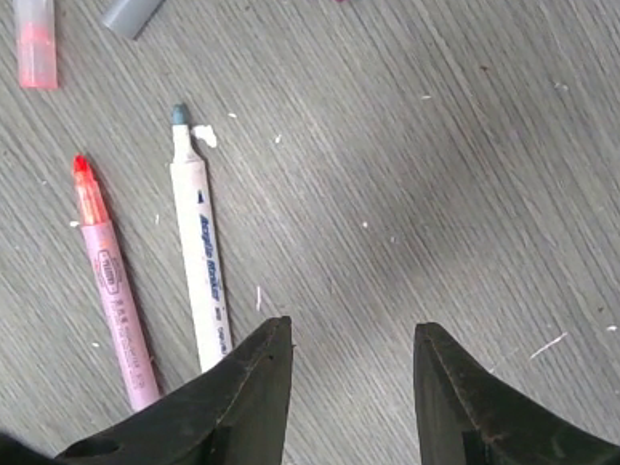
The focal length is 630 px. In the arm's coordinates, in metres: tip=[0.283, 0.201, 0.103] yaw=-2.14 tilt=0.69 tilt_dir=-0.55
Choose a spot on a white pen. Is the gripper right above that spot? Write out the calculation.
White pen: at (202, 268)
Going straight down, the gripper lands at: (357, 262)
Offset right in the image ≈ -0.058 m
Offset up in the image ≈ -0.002 m
Image right, in the arm's axes = (cos(yaw), sin(yaw)) = (cos(-2.14), sin(-2.14)) = (-0.539, -0.842)
Image up, in the arm's axes = (-sin(yaw), cos(yaw)) = (0.842, -0.539)
Move = offset right × image right + offset up × image up = -0.058 × (-0.539, -0.842) + (-0.002) × (0.842, -0.539) = (0.030, 0.050) m
Goal = tip + move = (0.283, 0.201) + (0.030, 0.050) = (0.313, 0.251) m
Distance to move = √(0.030² + 0.050²) = 0.058 m
Lined up (within 0.02 m)? 0.058 ≥ 0.02, so no
